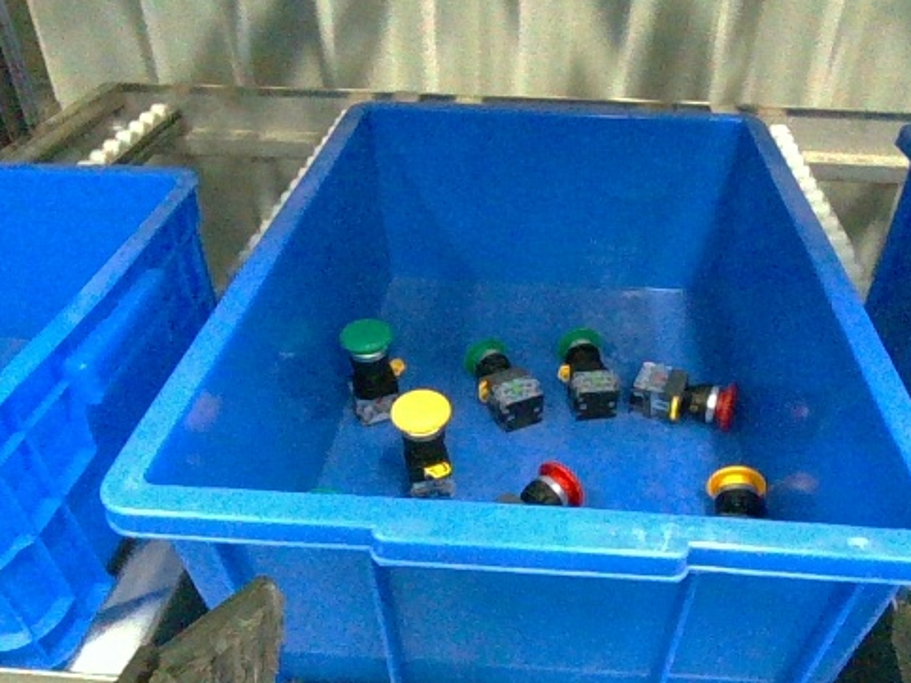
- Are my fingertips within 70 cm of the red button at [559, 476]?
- Yep
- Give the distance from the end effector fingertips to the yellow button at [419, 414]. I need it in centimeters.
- 42.1 cm
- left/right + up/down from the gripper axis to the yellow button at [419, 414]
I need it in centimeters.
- 7.4 cm left / 17.0 cm down
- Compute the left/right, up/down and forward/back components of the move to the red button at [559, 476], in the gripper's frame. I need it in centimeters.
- 2.1 cm right / 20.1 cm down / 34.9 cm forward
